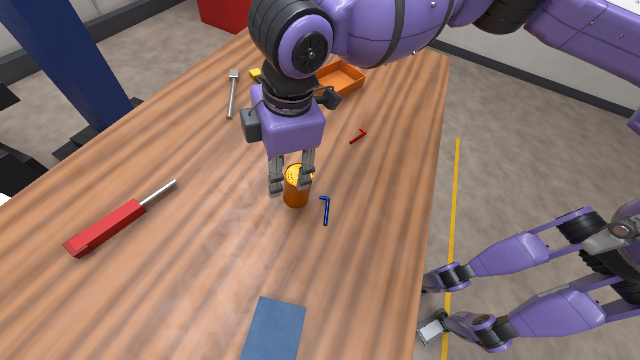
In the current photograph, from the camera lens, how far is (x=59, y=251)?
1.446 feet

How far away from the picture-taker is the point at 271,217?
0.542 meters

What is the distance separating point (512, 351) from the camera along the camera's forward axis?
1.254m

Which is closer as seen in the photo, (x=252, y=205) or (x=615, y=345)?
(x=252, y=205)

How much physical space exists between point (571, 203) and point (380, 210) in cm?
228.1

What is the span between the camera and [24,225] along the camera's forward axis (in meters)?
0.455

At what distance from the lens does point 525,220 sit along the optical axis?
68.66 inches

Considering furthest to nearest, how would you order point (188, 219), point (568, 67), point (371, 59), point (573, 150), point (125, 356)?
point (568, 67) > point (573, 150) > point (188, 219) > point (125, 356) > point (371, 59)

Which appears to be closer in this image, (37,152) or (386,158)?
(386,158)

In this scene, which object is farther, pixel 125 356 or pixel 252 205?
pixel 252 205

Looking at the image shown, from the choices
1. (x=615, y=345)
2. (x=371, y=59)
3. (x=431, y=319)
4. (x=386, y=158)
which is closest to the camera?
(x=371, y=59)

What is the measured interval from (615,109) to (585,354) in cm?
308.1

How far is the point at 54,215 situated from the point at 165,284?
0.892ft

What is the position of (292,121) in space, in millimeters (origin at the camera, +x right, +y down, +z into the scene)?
(-34, -72, 293)

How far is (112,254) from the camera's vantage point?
0.452 m

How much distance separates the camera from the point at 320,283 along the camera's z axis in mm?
483

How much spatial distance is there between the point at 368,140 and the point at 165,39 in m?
2.492

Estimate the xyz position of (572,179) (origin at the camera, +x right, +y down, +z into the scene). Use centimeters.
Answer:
(219.0, -0.4, 207.4)

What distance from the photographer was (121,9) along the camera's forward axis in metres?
2.155

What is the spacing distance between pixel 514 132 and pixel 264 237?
2.752 metres

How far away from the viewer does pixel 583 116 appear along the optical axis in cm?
268.8

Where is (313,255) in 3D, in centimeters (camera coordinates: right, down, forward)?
(-1.4, 16.1, 51.1)
